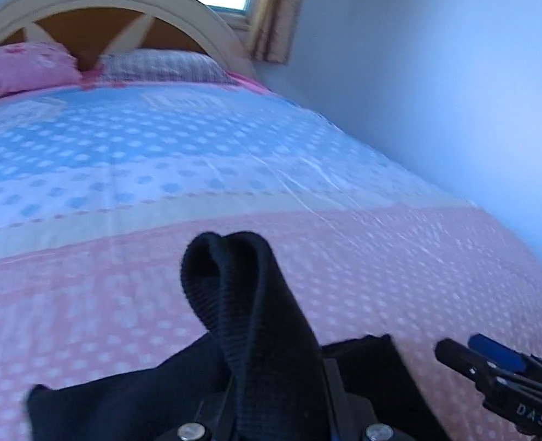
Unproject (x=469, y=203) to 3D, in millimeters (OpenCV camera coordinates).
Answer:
(505, -65, 753)

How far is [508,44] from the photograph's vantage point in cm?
111.2

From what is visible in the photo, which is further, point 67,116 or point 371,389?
point 67,116

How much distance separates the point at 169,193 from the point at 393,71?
1.739 meters

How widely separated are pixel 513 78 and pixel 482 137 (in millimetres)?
345

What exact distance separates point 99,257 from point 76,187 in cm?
18.6

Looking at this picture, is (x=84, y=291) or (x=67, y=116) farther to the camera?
(x=67, y=116)

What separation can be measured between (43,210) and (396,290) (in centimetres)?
47.3

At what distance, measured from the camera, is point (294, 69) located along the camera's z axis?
1.986 m

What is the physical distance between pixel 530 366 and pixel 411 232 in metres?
0.385

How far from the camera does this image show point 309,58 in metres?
1.990

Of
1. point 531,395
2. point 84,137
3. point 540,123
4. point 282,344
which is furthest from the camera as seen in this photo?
point 540,123

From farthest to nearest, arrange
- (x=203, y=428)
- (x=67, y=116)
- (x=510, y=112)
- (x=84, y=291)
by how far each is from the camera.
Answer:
(x=510, y=112) → (x=67, y=116) → (x=84, y=291) → (x=203, y=428)

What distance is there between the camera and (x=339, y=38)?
1.981 m

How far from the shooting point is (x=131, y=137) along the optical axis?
66.1 centimetres

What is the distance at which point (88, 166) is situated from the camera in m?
0.517

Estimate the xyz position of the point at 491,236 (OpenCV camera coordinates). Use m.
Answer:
(0.465, 0.014, 0.599)

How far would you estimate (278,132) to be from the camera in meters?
0.882

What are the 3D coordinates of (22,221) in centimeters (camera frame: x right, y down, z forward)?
(-33.0, -1.7, 35.7)

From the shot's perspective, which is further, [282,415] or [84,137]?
[84,137]

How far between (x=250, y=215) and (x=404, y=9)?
1892mm

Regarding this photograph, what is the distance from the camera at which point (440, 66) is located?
1.477 metres

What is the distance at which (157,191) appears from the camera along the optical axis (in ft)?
1.570
